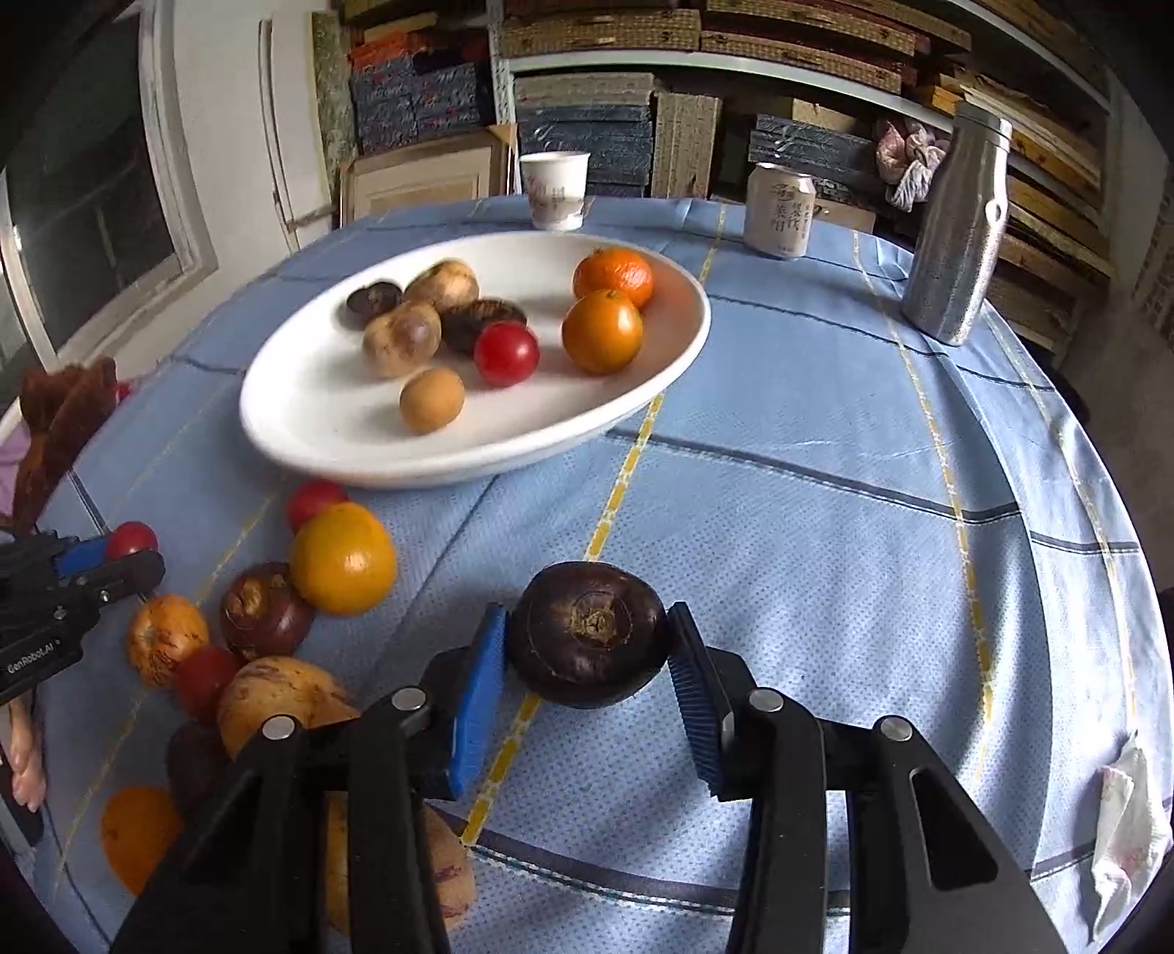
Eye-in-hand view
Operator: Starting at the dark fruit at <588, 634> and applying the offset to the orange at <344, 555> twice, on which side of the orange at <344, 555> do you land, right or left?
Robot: Left
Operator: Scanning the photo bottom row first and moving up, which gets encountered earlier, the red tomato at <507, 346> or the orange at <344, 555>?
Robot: The orange
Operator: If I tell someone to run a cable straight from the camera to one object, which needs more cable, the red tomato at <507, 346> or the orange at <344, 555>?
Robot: The red tomato
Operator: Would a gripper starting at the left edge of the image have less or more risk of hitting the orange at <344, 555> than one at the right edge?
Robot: More
